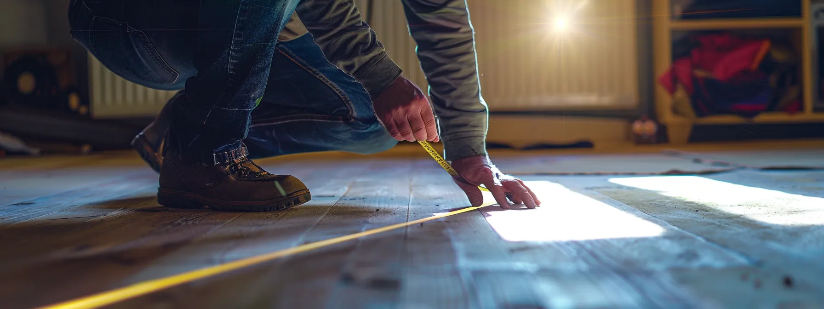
### Which is at less depth: the spot at <293, 113> or the boot sole at <230, 206>?
The boot sole at <230, 206>

### How far back from the lens is the spot at <228, 66>?
Roughly 1.32 m

### What is the depth value of the brown leather work boot at <226, 186>?
Roughly 1.38 m

### Is the spot at <418, 18> set back farther from the camera than the spot at <325, 140>?
No

### How far does the boot sole at <230, 206> sit from the brown leather work boot at <226, 186>?
Roughly 0.04 m

